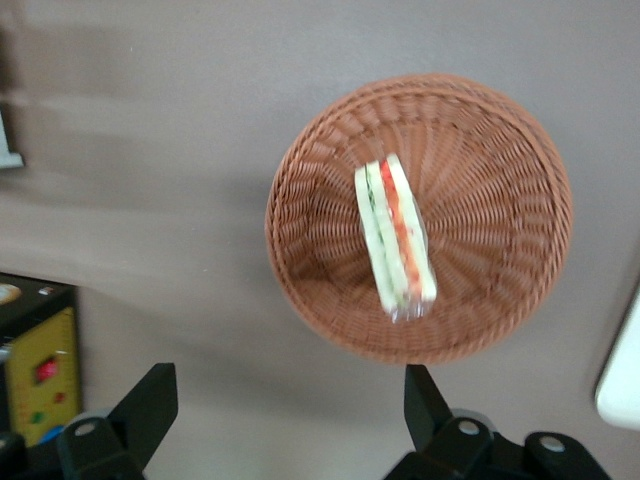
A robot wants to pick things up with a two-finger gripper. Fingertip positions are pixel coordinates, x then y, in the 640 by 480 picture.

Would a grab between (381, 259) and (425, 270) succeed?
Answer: No

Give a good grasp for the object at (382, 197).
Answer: [[365, 256], [442, 274]]

